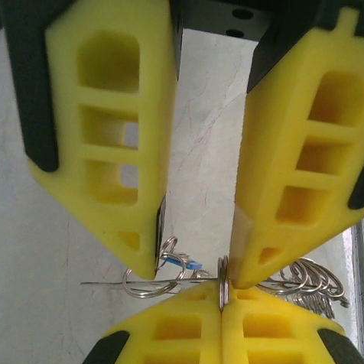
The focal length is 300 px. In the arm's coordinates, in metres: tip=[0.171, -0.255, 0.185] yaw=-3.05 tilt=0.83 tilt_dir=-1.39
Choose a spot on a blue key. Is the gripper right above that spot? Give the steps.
Blue key: at (190, 265)
Going straight down, the gripper lands at: (241, 300)
Offset right in the picture ≈ -0.043 m
Offset up in the picture ≈ 0.029 m
Picture right, in the arm's axes = (cos(yaw), sin(yaw)) = (cos(-3.05), sin(-3.05)) = (-0.996, -0.091)
Picture up, in the arm's axes = (-sin(yaw), cos(yaw)) = (0.091, -0.996)
Move = offset right * picture right + offset up * picture up = -0.043 * (-0.996, -0.091) + 0.029 * (0.091, -0.996) = (0.045, -0.025) m
New position = tip + move = (0.171, -0.255) + (0.045, -0.025) = (0.216, -0.280) m
Length of the move = sqrt(0.045^2 + (-0.025)^2) = 0.051 m
Lined up (within 0.02 m)? 0.051 >= 0.02, so no
